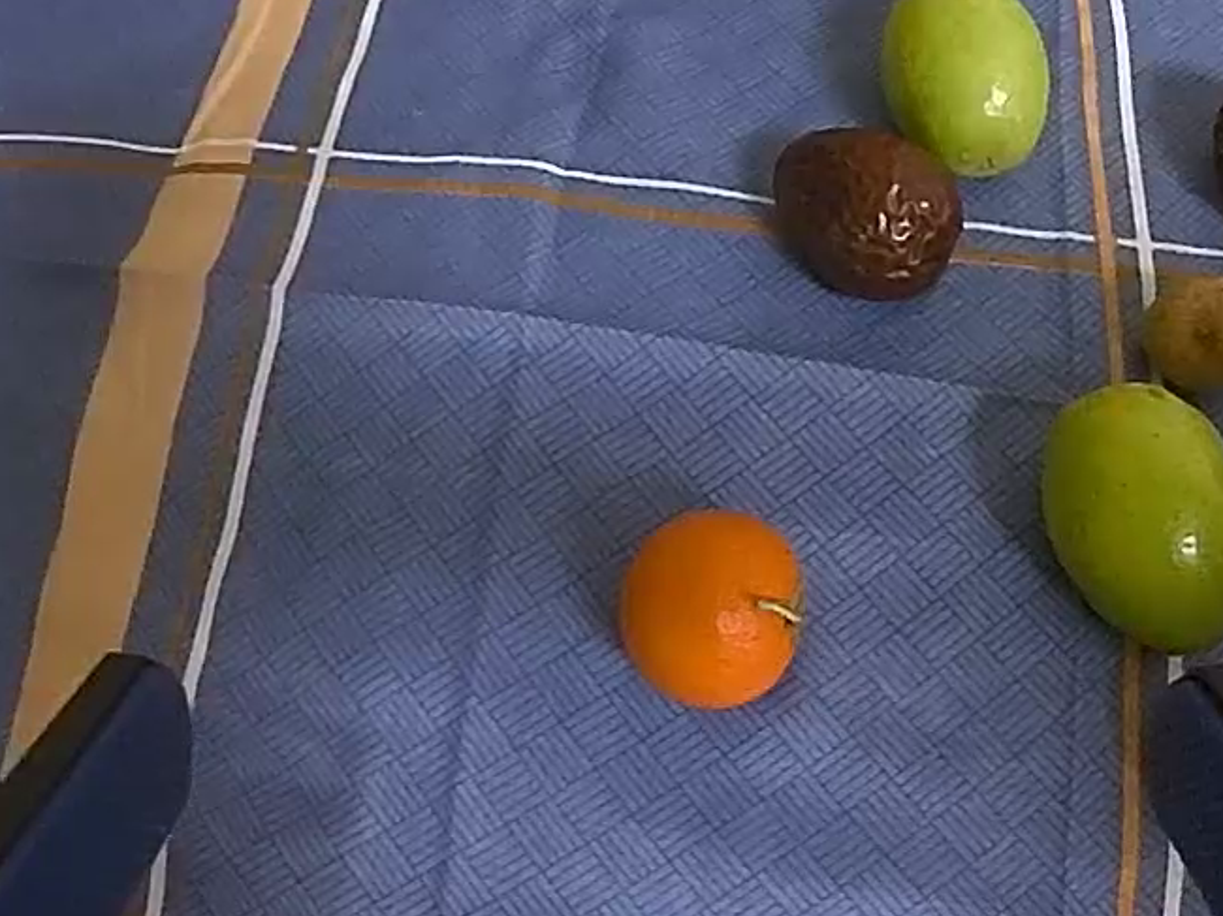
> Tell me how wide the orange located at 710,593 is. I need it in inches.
Around 1.2 inches across.
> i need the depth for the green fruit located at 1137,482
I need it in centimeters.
It's roughly 19.4 centimeters from the lens.
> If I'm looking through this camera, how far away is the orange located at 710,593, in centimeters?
I'd estimate 19.4 centimeters.
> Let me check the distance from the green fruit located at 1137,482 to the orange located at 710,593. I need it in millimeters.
About 79 millimeters.
